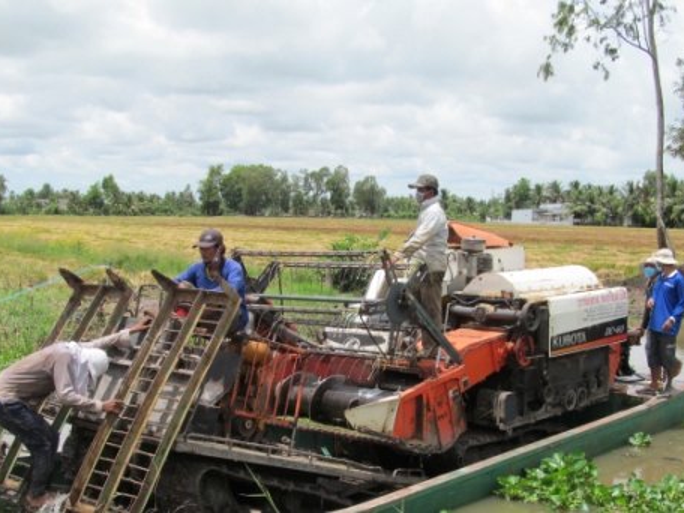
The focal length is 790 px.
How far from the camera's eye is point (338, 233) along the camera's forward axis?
62483 mm

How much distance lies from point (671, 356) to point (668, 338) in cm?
23

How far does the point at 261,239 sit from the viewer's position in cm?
5138

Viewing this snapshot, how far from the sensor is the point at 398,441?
21.1 feet

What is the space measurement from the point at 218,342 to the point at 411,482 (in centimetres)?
208

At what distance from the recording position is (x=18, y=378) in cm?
573

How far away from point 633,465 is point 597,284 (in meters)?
2.23

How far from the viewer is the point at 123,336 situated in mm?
6459

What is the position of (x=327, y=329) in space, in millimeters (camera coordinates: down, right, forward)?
(734, -144, 8015)

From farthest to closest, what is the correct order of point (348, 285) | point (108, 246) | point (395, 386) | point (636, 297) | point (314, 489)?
point (108, 246)
point (636, 297)
point (348, 285)
point (395, 386)
point (314, 489)

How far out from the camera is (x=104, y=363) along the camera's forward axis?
19.9 feet

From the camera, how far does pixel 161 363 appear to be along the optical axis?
6.19 metres

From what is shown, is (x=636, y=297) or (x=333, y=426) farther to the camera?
(x=636, y=297)

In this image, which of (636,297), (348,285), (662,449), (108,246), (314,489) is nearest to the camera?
(314,489)

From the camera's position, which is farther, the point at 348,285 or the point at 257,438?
the point at 348,285

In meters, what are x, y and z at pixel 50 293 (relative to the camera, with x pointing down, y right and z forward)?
(0.78, -6.18, 16.69)

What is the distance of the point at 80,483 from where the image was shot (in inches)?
220

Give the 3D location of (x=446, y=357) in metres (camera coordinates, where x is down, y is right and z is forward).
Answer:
(0.92, 0.95, 7.26)

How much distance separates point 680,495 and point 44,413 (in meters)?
5.26

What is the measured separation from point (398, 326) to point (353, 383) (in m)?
0.79

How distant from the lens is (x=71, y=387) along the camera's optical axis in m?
5.66

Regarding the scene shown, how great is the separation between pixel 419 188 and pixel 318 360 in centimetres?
190
